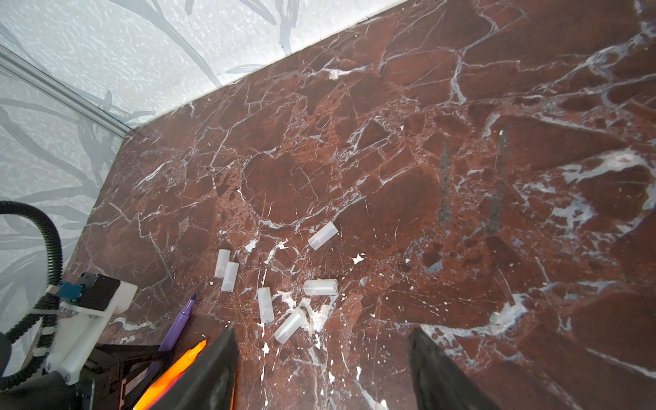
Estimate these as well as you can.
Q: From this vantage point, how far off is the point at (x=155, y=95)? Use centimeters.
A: 61.6 centimeters.
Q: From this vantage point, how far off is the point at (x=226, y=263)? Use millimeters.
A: 324 millimeters.
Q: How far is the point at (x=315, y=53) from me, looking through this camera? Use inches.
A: 16.9 inches.
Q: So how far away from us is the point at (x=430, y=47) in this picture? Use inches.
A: 12.7 inches.
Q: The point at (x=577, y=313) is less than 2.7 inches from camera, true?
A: Nope.
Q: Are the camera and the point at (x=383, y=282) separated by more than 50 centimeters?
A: Nope.
